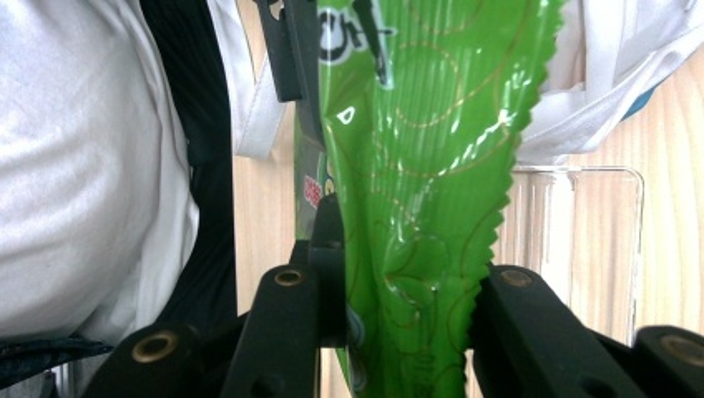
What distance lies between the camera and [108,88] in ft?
0.943

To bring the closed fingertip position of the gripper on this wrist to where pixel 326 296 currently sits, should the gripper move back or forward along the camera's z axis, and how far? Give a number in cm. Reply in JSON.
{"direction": "back", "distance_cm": 3.2}

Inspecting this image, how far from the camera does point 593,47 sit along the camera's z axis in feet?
0.687

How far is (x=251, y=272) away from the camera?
1.049 ft

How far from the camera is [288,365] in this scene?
0.171 feet

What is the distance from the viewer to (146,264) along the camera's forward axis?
14.05 inches

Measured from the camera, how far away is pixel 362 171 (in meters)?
0.068

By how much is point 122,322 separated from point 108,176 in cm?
18.2

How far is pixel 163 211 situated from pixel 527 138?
0.316 meters

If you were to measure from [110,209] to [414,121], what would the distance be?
30.6cm

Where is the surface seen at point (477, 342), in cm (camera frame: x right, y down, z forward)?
(2.6, 3.0, 7.5)

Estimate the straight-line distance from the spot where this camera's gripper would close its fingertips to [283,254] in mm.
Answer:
216

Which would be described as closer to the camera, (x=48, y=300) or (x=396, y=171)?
(x=396, y=171)

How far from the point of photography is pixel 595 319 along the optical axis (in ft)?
0.907

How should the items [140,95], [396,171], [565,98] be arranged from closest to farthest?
[396,171], [565,98], [140,95]

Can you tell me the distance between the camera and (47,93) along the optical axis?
250 mm

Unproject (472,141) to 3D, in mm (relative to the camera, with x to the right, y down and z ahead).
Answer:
(21, -10, 61)

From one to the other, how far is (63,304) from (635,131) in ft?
1.529

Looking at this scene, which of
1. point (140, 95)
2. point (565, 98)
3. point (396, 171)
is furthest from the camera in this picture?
point (140, 95)

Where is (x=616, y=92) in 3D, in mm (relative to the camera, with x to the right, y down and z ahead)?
(125, -51, 168)

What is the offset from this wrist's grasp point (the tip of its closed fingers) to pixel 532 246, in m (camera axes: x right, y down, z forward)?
(0.133, 0.028, 0.167)

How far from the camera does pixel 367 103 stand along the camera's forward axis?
2.51 inches

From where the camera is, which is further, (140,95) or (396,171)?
(140,95)

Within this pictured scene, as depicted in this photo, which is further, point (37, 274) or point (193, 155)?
point (193, 155)

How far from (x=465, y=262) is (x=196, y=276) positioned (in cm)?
38.8

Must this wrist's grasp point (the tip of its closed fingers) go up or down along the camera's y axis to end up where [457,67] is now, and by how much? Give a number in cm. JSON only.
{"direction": "up", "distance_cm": 3.0}

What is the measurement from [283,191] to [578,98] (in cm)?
22.2
